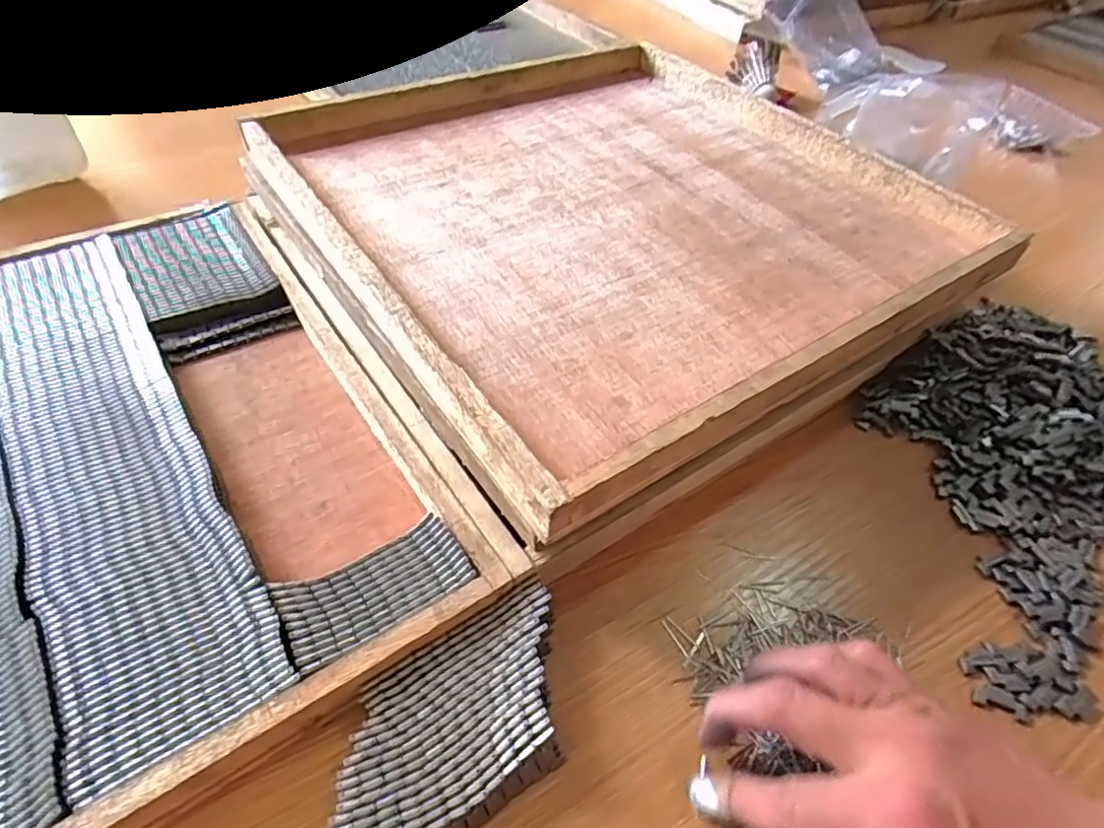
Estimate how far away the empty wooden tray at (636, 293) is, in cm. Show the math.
Edges: (511, 525), (1007, 222)
Physical span ≈ 41.1 cm
Span in the image = √((1007 - 511)² + (525 - 222)²) = 581 px
Focal length ≈ 610 px
Depth = focal length × physical span / span in the image = 610 × 41.1 / 581 = 43.2 cm
